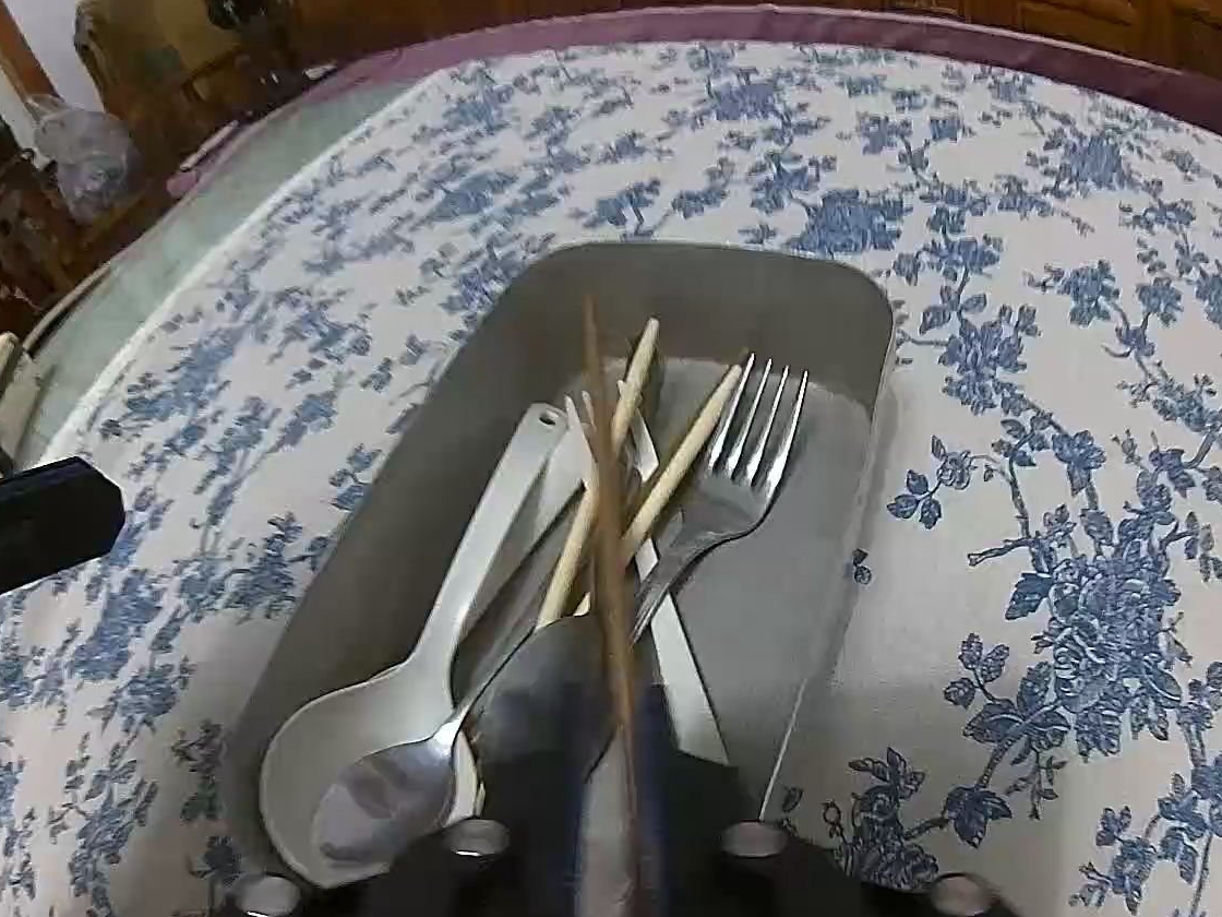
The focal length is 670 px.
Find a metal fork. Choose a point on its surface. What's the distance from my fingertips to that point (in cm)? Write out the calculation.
Where the fingertips would meet: at (618, 728), depth ≈ 12.9 cm
Metal fork: at (734, 488), depth ≈ 20.6 cm
Ahead = object depth - fingertip depth = 20.6 - 12.9 = 7.7 cm
Right of the fingertips ≈ 3.7 cm
Down from the fingertips ≈ -5.3 cm
Straight-line distance = √(ahead² + right² + down²) = √(7.7² + 3.7² + (-5.3)²) = 10.1 cm
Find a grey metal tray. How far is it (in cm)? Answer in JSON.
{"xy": [765, 600], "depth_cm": 18.7}
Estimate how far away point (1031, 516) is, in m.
0.180
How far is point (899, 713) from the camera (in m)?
0.162
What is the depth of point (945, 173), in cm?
28.5
